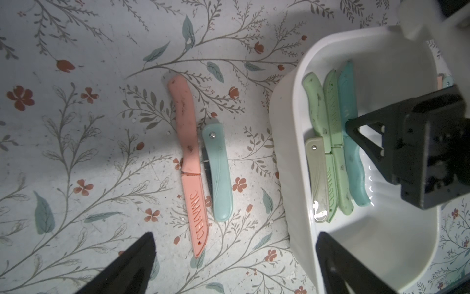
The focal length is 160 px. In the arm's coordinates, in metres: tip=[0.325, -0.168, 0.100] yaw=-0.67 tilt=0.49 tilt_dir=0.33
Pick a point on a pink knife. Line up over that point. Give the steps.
Pink knife: at (186, 132)
Going straight down, the gripper lands at: (214, 195)
Gap right in the picture: about -0.026 m
Gap up in the picture: about 0.060 m
Picture right, in the arm's axes = (cos(yaw), sin(yaw)) = (cos(-0.67), sin(-0.67)) = (0.784, -0.621)
Picture up, in the arm's axes = (-sin(yaw), cos(yaw)) = (0.621, 0.784)
Move = gap right * picture right + gap up * picture up = -0.026 * (0.784, -0.621) + 0.060 * (0.621, 0.784) = (0.017, 0.063) m
Target = tip + move = (0.325, -0.168) + (0.017, 0.063) = (0.342, -0.105) m
Distance to move = sqrt(0.017^2 + 0.063^2) = 0.065 m
Lined up before the move (within 0.02 m)? 0.065 >= 0.02, so no
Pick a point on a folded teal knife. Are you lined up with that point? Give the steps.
Folded teal knife: at (219, 173)
Going straight down, the gripper lands at: (214, 195)
Gap right in the picture: about 0.005 m
Gap up in the picture: about 0.022 m
Picture right, in the arm's axes = (cos(yaw), sin(yaw)) = (cos(-0.67), sin(-0.67)) = (0.784, -0.621)
Picture up, in the arm's axes = (-sin(yaw), cos(yaw)) = (0.621, 0.784)
Move = gap right * picture right + gap up * picture up = 0.005 * (0.784, -0.621) + 0.022 * (0.621, 0.784) = (0.018, 0.014) m
Target = tip + move = (0.325, -0.168) + (0.018, 0.014) = (0.343, -0.154) m
Distance to move = sqrt(0.018^2 + 0.014^2) = 0.023 m
Lined up (within 0.02 m)? 0.023 >= 0.02, so no
